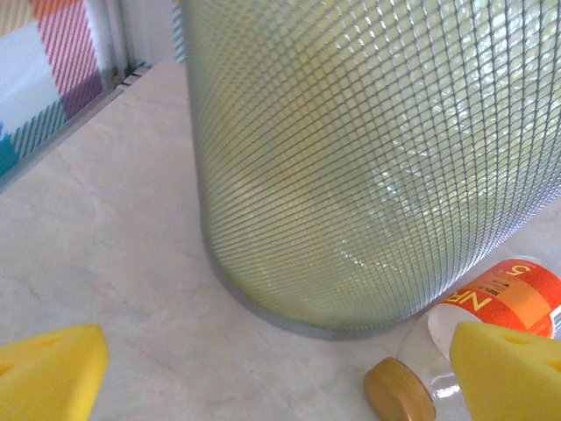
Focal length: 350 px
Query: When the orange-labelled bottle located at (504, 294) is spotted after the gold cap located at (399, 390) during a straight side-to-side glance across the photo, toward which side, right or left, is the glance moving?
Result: right
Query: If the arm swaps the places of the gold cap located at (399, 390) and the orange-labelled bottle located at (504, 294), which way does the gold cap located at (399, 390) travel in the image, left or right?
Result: right
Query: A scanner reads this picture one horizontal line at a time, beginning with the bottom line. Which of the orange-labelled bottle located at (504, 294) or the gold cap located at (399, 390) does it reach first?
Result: the gold cap
